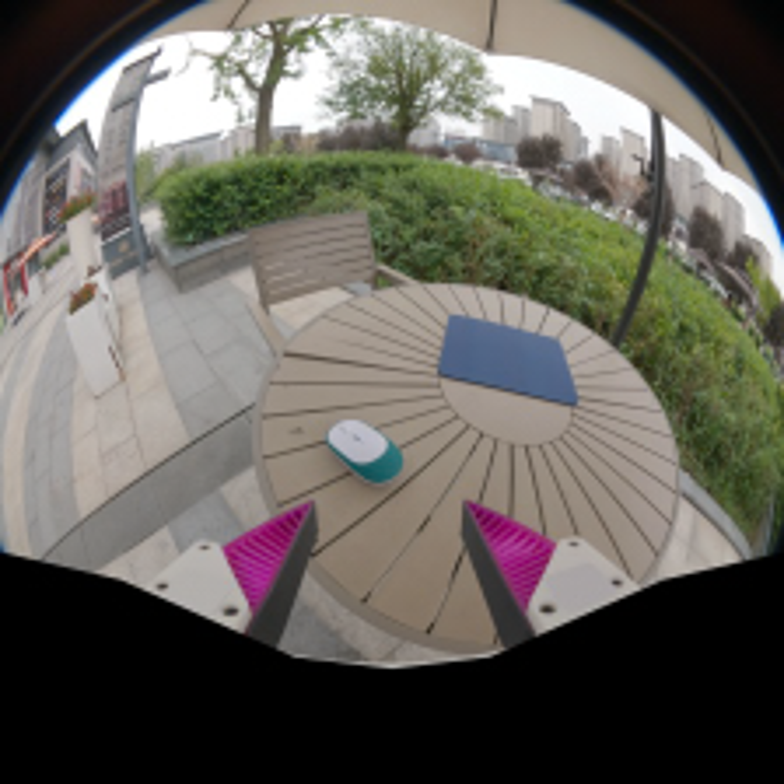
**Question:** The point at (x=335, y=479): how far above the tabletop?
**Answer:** Its height is 0.0 centimetres.

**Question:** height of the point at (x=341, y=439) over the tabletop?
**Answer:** Its height is 1.9 centimetres.

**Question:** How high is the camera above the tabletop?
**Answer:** It's 31.4 centimetres up.

